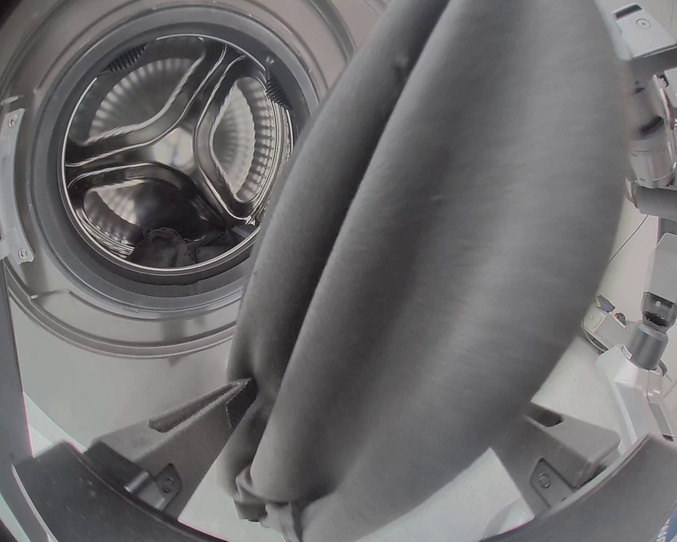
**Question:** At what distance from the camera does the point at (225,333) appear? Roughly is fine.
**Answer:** 28cm

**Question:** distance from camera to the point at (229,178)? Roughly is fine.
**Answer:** 45cm

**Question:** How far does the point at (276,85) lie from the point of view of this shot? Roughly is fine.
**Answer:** 20cm

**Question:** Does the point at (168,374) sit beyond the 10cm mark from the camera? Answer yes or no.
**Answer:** Yes

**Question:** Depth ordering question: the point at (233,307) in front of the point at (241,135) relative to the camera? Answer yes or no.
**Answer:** Yes

